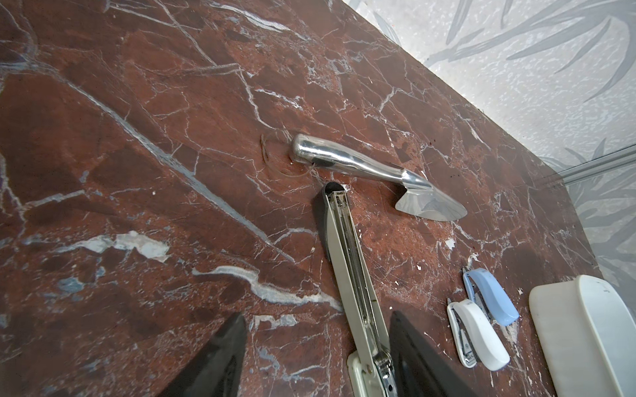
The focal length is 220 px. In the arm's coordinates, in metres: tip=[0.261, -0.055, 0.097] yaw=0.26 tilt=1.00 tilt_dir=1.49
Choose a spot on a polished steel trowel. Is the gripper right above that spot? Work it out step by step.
Polished steel trowel: pixel (425, 201)
Going straight down, the gripper lands at: (258, 321)
Error right in the picture ≈ 0.193 m
Error up in the picture ≈ 0.123 m
Picture right, in the arm's axes = (cos(yaw), sin(yaw)) = (cos(0.26), sin(0.26)) = (0.966, 0.257)
Picture up, in the arm's axes = (-sin(yaw), cos(yaw)) = (-0.257, 0.966)
Move = error right × picture right + error up × picture up = 0.193 × (0.966, 0.257) + 0.123 × (-0.257, 0.966) = (0.155, 0.168) m
New position = tip + move = (0.261, -0.055) + (0.155, 0.168) = (0.416, 0.113) m
Length of the move = √(0.155² + 0.168²) = 0.229 m
Lined up (within 0.02 m)? 0.229 ≥ 0.02, so no
